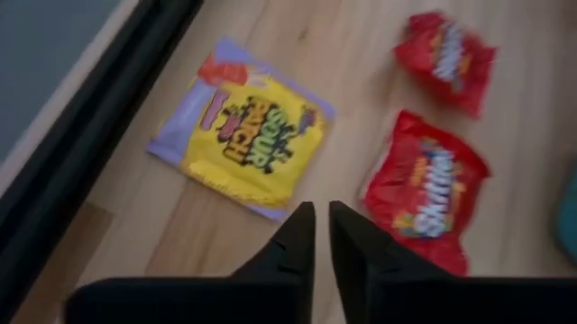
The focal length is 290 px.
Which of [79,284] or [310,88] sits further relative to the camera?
[310,88]

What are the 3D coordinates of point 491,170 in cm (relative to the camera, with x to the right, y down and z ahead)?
(12.7, 0.4, 18.2)

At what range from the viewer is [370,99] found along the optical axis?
18.1 centimetres

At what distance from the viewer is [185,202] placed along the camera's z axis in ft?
0.482

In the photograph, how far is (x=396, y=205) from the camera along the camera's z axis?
0.501 ft

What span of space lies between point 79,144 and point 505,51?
0.275 m

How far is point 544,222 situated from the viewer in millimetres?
179

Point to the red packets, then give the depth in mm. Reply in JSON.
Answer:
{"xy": [424, 188], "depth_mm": 156}

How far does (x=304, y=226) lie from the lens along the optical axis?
0.271 ft

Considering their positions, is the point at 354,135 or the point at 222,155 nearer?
the point at 222,155

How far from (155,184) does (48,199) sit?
1.68 inches

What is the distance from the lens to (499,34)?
215 millimetres

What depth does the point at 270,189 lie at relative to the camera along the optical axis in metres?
0.148

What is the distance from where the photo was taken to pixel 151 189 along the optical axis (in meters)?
0.146

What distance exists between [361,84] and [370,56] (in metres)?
0.023

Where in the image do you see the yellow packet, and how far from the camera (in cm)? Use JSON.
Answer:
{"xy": [243, 148], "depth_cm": 14.8}

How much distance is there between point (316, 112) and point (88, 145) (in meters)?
0.115

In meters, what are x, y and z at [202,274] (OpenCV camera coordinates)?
(-0.042, 0.053, 0.140)

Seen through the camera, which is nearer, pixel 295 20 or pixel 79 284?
pixel 79 284
